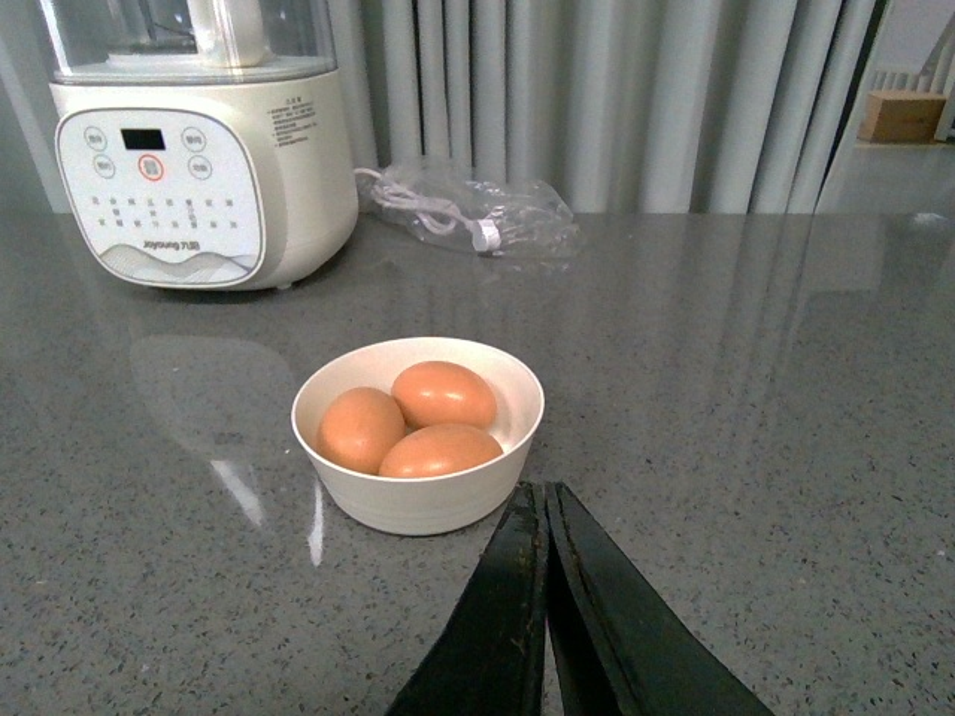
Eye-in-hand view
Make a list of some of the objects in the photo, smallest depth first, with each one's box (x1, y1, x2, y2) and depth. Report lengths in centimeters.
1. white bowl: [291, 337, 545, 536]; 24.5 cm
2. brown egg: [379, 424, 503, 477]; 25.2 cm
3. brown egg: [316, 388, 406, 474]; 27.2 cm
4. brown egg: [391, 361, 497, 428]; 30.0 cm
5. white kitchen appliance: [37, 0, 358, 289]; 40.8 cm
6. white power cord: [355, 169, 501, 252]; 61.2 cm
7. clear plastic bag: [355, 157, 582, 258]; 62.2 cm
8. gray curtain: [0, 0, 876, 213]; 65.9 cm

